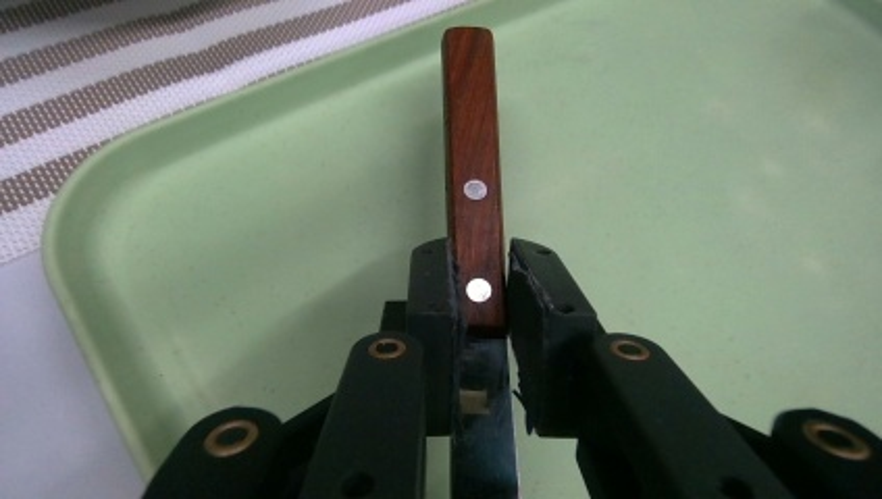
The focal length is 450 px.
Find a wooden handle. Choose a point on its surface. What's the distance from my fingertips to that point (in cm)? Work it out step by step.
Where the fingertips would meet: at (482, 275), depth ~ 11.2 cm
Wooden handle: at (467, 46), depth ~ 12.0 cm
Forward = object depth - fingertip depth = 12.0 - 11.2 = 0.8 cm
Right of the fingertips ~ -0.3 cm
Down from the fingertips ~ -6.1 cm
Straight-line distance = sqrt(forward**2 + right**2 + down**2) = sqrt(0.8**2 + (-0.3)**2 + (-6.1)**2) = 6.2 cm
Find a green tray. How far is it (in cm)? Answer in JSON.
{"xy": [689, 109], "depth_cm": 18.9}
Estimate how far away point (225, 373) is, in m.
0.113
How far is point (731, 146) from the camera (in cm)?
18.4
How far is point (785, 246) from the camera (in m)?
0.165
